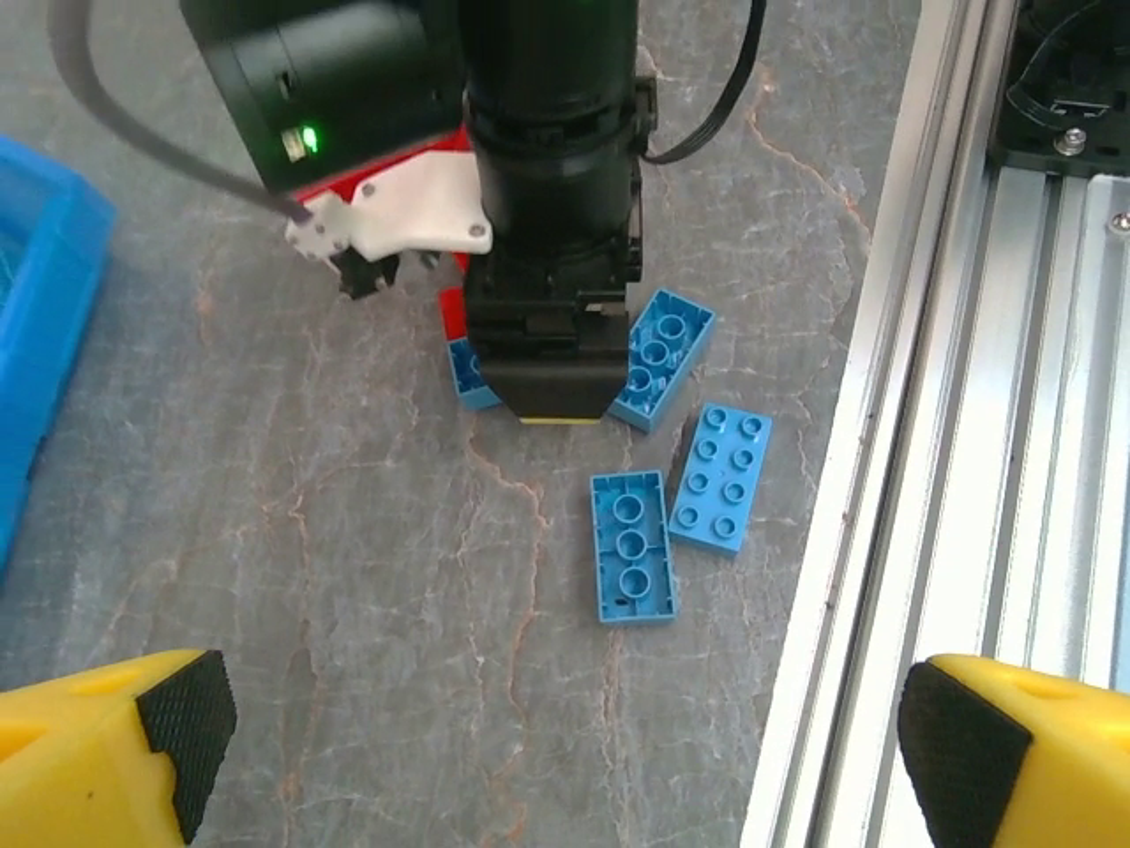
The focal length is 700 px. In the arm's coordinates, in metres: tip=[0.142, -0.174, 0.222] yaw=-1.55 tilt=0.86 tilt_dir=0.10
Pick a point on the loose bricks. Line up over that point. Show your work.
Loose bricks: at (719, 477)
Spot straight below the gripper: (624, 708)
Offset right in the picture: about 0.047 m
Offset up in the picture: about 0.094 m
Picture right, in the arm's axes = (cos(yaw), sin(yaw)) = (cos(-1.55), sin(-1.55)) = (0.021, -1.000)
Picture up, in the arm's axes = (-sin(yaw), cos(yaw)) = (1.000, 0.021)
Move = offset right * picture right + offset up * picture up = 0.047 * (0.021, -1.000) + 0.094 * (1.000, 0.021) = (0.095, -0.045) m
New position = tip + move = (0.142, -0.174) + (0.095, -0.045) = (0.237, -0.219) m
Distance to move = sqrt(0.095^2 + (-0.045)^2) = 0.105 m
Lined up already (within 0.02 m)? 0.105 >= 0.02, so no
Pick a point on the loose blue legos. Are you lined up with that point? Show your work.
Loose blue legos: at (632, 546)
Spot straight below the gripper: (624, 708)
Offset right in the picture: about 0.007 m
Offset up in the picture: about 0.066 m
Picture right, in the arm's axes = (cos(yaw), sin(yaw)) = (cos(-1.55), sin(-1.55)) = (0.021, -1.000)
Picture up, in the arm's axes = (-sin(yaw), cos(yaw)) = (1.000, 0.021)
Move = offset right * picture right + offset up * picture up = 0.007 * (0.021, -1.000) + 0.066 * (1.000, 0.021) = (0.066, -0.006) m
New position = tip + move = (0.142, -0.174) + (0.066, -0.006) = (0.208, -0.180) m
Distance to move = sqrt(0.066^2 + (-0.006)^2) = 0.066 m
Lined up (within 0.02 m)? 0.066 >= 0.02, so no
